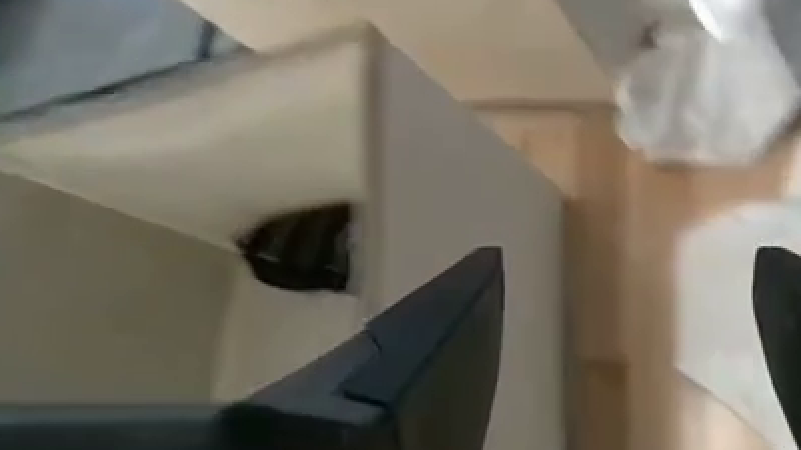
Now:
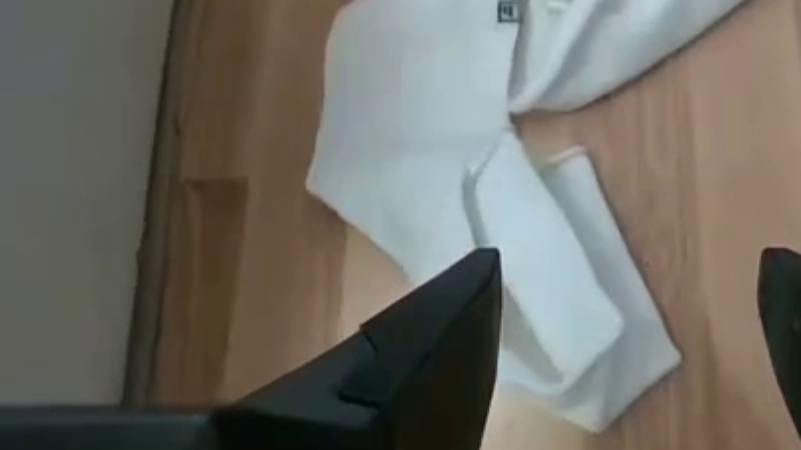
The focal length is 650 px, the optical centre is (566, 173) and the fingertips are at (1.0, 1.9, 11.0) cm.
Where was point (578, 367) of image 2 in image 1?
out of view
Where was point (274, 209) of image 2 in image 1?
[650, 382]
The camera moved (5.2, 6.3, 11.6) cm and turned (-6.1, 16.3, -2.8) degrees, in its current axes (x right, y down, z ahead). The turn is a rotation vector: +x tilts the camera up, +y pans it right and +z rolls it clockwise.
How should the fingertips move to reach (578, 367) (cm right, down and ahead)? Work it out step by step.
Same point in image 1: out of view, so can't triangulate
Depth ≈ 18.9 cm
Right of the camera = (x - centre x) · depth / focal length = (578 - 566) · 18.9 / 650 = 0.3 cm
Down from the camera = (y - centre y) · depth / focal length = (367 - 173) · 18.9 / 650 = 5.6 cm
Offset = (right, down, depth) - fingertips = (0.3, 5.6, 18.9) - (1.0, 1.9, 11.0) = (-0.7, 3.7, 7.9) cm
Would the fingertips close on that exact spot? no
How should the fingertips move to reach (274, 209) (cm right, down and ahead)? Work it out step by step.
Same point in image 1: (650, 382)
Lens distortion: small
Corrected for the turn = (650, 382) rotated by (6.1, -16.3, 2.8) degrees = (455, 308)
Shift in x = 455 - 274 = 181 px
Pixels from centre = 455 - 566 = -111 px
Depth = (focal length · move right - pixels from centre · move ahead) / shift = (650 · 5.2 - (-111) · 11.6) / 181 = (3380 - (-1287.6)) / 181 = 4667.6 / 181 = 25.8 cm
Right of the camera = (x - centre x) · depth / focal length = (274 - 566) · 25.8 / 650 = -11.6 cm
Down from the camera = (y - centre y) · depth / focal length = (209 - 173) · 25.8 / 650 = 1.4 cm
Offset = (right, down, depth) - fingertips = (-11.6, 1.4, 25.8) - (1.0, 1.9, 11.0) = (-12.6, -0.5, 14.8) cm
Would the fingertips close on that exact spot? no
